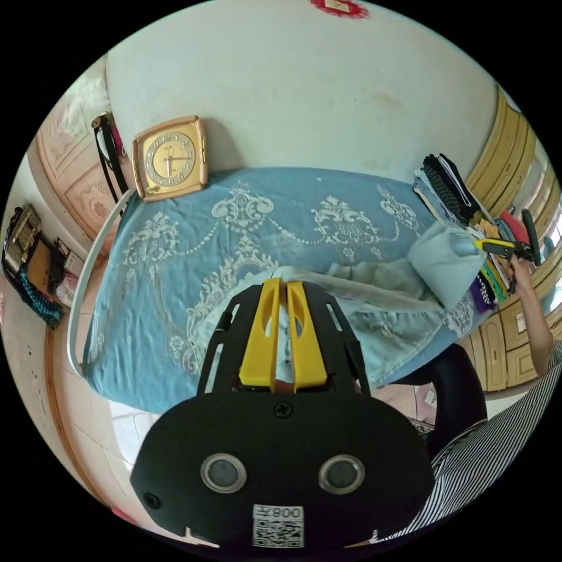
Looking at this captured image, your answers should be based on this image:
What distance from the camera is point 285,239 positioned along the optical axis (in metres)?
0.628

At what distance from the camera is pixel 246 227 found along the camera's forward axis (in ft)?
2.108

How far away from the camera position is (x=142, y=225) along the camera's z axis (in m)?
0.631

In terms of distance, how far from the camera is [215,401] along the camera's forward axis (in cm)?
4.8

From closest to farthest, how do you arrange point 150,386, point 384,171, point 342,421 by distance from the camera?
point 342,421 < point 150,386 < point 384,171

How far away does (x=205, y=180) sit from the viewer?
2.350 feet

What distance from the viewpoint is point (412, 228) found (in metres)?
0.738

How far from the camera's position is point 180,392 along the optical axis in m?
0.360

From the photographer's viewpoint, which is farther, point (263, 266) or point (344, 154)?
point (344, 154)

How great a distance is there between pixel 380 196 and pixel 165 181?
1.282 m

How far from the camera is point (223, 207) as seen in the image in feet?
2.264

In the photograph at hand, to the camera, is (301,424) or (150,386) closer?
(301,424)

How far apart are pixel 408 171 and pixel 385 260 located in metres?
1.081

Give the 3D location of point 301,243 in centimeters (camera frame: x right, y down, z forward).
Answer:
(6.8, -16.5, 62.3)

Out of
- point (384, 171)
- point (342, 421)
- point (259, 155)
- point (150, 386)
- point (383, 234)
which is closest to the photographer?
point (342, 421)

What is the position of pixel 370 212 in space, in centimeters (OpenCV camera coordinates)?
(46.2, -39.3, 75.0)

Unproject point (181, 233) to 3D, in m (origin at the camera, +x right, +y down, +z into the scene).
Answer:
(-0.442, -0.228, 0.615)

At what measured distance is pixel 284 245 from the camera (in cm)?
61.5

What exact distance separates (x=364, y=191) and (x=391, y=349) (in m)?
0.890

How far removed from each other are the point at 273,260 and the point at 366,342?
0.403 m

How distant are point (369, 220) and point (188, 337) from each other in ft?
2.969

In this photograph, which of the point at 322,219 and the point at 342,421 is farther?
the point at 322,219

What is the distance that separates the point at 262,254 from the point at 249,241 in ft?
0.265
